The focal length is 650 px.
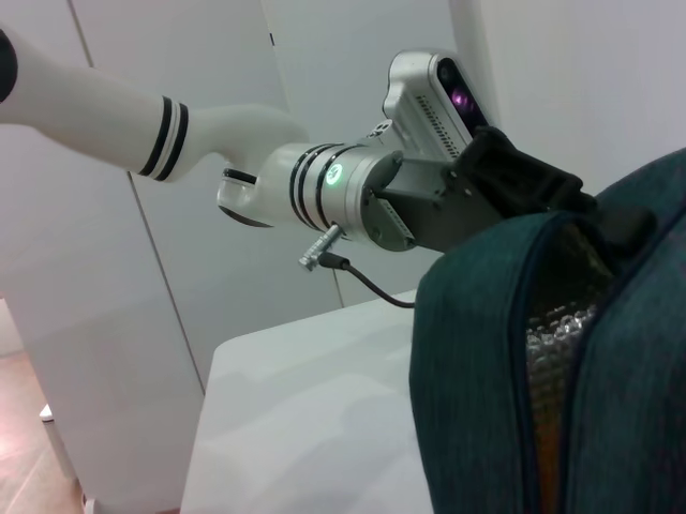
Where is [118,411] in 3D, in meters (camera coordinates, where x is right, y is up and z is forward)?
(-0.520, -0.341, 1.466)

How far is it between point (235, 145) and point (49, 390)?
122.1cm

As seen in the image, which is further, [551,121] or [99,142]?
[551,121]

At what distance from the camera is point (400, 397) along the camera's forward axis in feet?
1.711

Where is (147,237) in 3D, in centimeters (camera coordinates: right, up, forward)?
(-42.0, 4.7, 134.8)

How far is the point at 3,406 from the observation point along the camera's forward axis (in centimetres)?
257.6

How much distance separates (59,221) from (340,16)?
693 mm

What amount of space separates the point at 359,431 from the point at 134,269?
3.285 ft

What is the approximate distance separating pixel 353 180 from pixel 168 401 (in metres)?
1.238

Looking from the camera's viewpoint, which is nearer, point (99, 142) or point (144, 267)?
point (99, 142)

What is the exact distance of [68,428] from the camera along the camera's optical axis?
1.468 metres

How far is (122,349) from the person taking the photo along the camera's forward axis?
55.94 inches

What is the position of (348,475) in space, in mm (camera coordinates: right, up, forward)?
(-1, -142, 428)

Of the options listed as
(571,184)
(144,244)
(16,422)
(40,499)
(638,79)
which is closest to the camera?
(571,184)

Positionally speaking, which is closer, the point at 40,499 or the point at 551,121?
the point at 551,121

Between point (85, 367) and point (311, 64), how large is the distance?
2.660 ft

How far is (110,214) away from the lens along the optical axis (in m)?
1.328

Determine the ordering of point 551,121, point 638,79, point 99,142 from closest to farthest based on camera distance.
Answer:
point 99,142 → point 638,79 → point 551,121

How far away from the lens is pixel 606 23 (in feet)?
2.733

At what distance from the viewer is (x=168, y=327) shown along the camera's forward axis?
141.0 centimetres

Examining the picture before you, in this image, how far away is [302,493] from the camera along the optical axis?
41.9 centimetres

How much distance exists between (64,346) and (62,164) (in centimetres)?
39.6

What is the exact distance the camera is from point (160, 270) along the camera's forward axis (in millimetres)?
1370
